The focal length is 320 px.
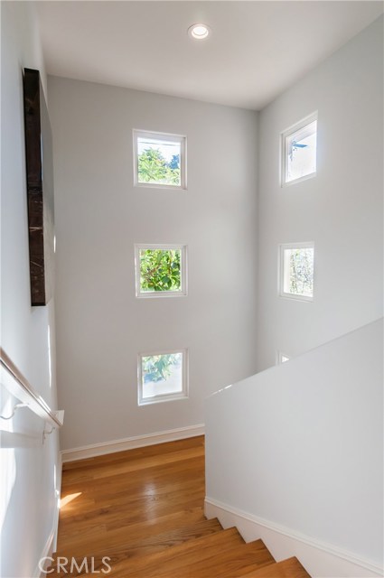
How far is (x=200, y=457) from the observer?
3.54 metres

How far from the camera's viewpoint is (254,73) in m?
3.09

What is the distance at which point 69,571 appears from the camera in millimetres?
2043

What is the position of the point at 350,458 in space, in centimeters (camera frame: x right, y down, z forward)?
(63, 68, 127)

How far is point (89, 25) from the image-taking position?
7.97 ft

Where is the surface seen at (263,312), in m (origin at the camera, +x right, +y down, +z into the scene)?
(0.91, 0.29, 4.05)

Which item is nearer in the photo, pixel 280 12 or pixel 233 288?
pixel 280 12

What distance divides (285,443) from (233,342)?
2.45m

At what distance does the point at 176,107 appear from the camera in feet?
11.6

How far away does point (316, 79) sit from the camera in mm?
3010

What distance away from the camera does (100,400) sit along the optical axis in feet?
11.5

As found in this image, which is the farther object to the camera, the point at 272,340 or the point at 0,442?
the point at 272,340

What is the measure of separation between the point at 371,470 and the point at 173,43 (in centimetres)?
318

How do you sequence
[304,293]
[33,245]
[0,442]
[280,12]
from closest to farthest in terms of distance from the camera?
[0,442]
[33,245]
[280,12]
[304,293]

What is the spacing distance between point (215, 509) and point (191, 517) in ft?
0.99

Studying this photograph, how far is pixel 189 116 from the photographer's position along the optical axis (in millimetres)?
3605

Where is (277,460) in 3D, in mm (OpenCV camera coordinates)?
(460, 918, 1705)

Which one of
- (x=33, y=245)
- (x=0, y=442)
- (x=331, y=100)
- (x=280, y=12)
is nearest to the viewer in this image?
(x=0, y=442)

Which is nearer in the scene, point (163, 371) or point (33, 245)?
point (33, 245)

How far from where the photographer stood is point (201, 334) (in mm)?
3900

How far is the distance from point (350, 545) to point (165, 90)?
3.89m

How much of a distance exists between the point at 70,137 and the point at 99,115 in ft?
1.30

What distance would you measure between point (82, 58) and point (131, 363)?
3008mm
